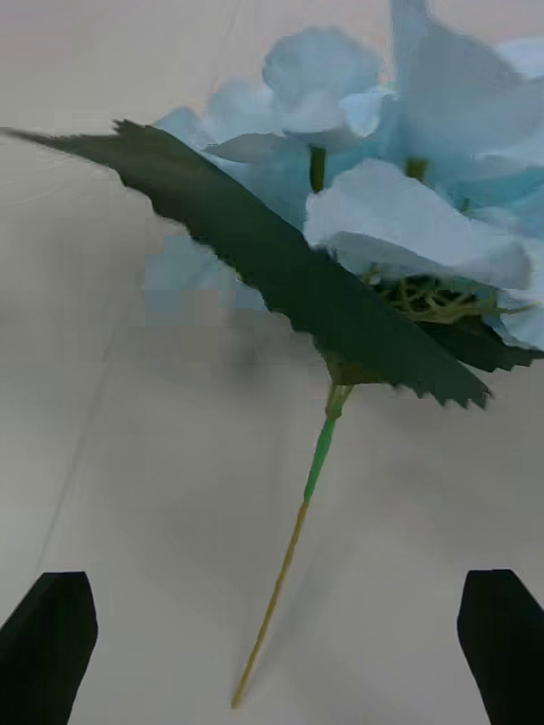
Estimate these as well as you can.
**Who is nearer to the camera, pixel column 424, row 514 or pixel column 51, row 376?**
pixel column 424, row 514

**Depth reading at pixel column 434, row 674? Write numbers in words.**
seven inches

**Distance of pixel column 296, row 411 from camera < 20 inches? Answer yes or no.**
yes

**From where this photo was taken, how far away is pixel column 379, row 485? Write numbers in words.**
eight inches

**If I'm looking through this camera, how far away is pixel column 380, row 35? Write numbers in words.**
eight inches

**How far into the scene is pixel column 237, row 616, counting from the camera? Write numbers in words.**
nine inches

